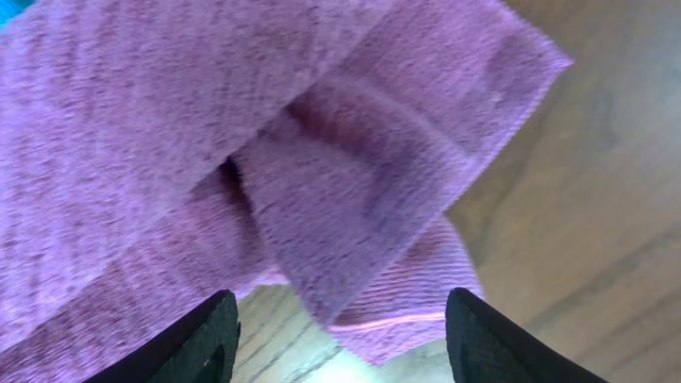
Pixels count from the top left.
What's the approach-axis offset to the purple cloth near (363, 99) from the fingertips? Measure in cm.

~6.7 centimetres

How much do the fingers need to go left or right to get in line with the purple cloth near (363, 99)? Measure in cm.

Right 1.0 centimetres

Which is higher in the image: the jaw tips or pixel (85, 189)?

Pixel (85, 189)

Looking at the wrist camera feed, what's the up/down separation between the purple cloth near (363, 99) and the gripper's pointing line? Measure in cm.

Up 4.7 centimetres

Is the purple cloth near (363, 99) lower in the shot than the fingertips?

No

